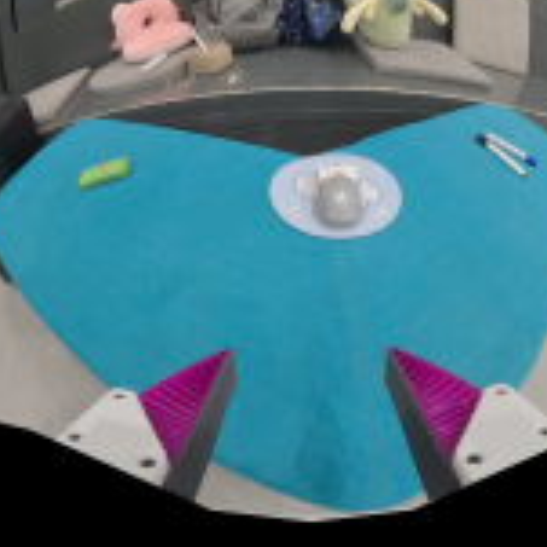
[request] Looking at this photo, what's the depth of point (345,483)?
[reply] 24 cm
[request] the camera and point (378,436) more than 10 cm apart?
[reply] yes
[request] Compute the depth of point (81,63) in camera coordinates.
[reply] 99 cm
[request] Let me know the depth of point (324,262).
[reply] 39 cm
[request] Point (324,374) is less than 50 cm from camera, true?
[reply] yes
